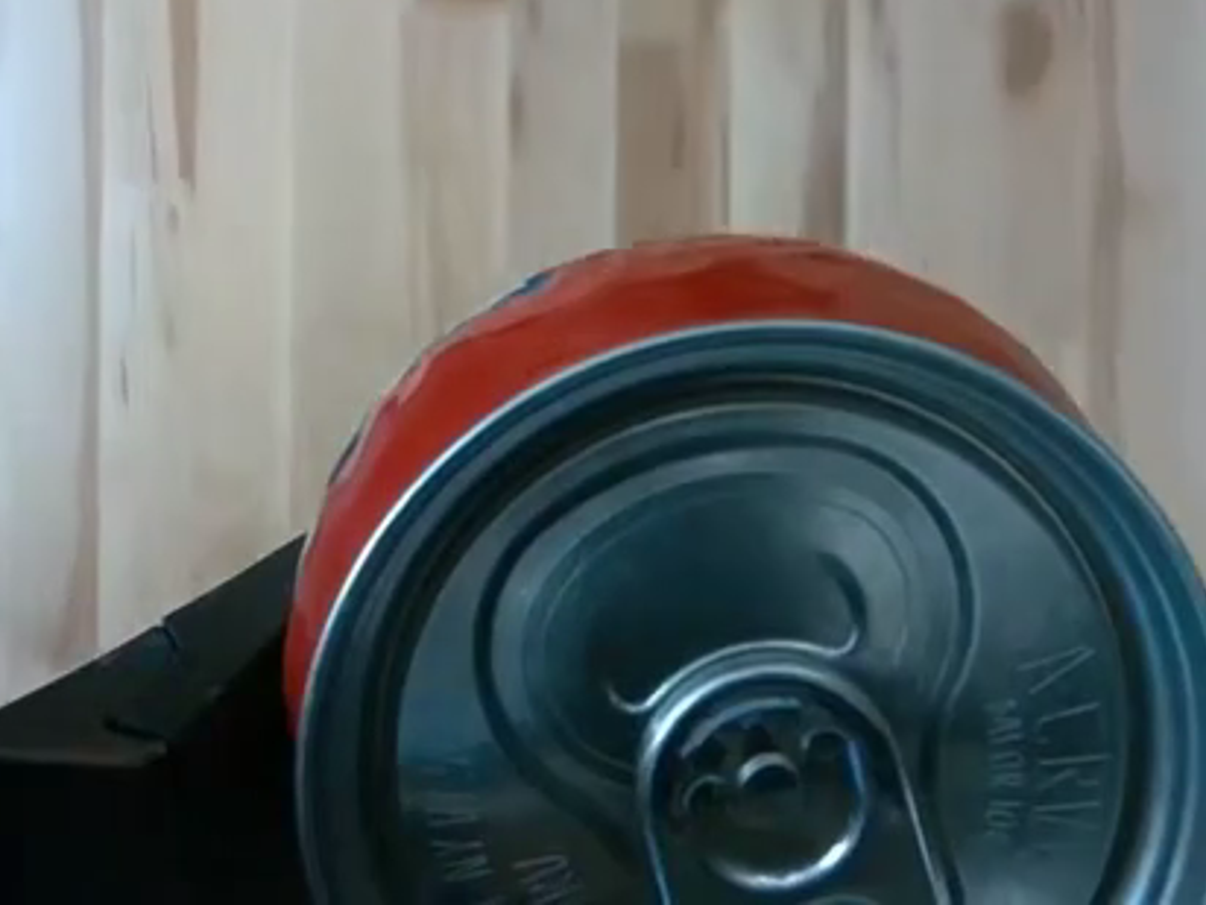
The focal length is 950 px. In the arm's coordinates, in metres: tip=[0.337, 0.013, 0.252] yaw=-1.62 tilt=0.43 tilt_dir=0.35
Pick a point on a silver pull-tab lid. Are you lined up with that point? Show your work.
Silver pull-tab lid: pixel (762, 616)
Where the gripper would land: (679, 551)
Error right in the picture ~ 0.010 m
Error up in the picture ~ 0.000 m
Picture right, in the arm's axes = (cos(yaw), sin(yaw)) = (cos(-1.62), sin(-1.62)) = (-0.049, -0.999)
Picture up, in the arm's axes = (-sin(yaw), cos(yaw)) = (0.999, -0.049)
Move = error right * picture right + error up * picture up = 0.010 * (-0.049, -0.999) + 0.000 * (0.999, -0.049) = (0.000, -0.010) m
New position = tip + move = (0.337, 0.013) + (0.000, -0.010) = (0.337, 0.003) m
Distance to move = sqrt(0.000**2 + (-0.010)**2) = 0.010 m
Lined up (within 0.02 m)? 0.010 < 0.02, so yes
